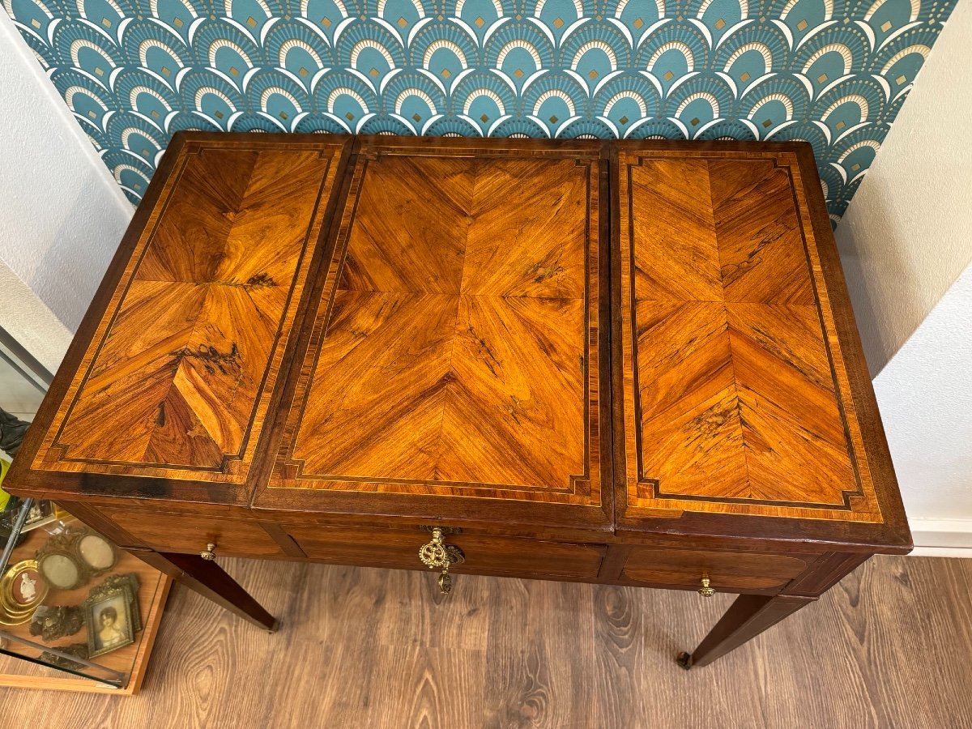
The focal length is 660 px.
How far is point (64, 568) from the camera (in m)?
1.416
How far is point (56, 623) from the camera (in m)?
1.377
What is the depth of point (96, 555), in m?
1.474
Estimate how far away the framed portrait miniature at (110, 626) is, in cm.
142.9
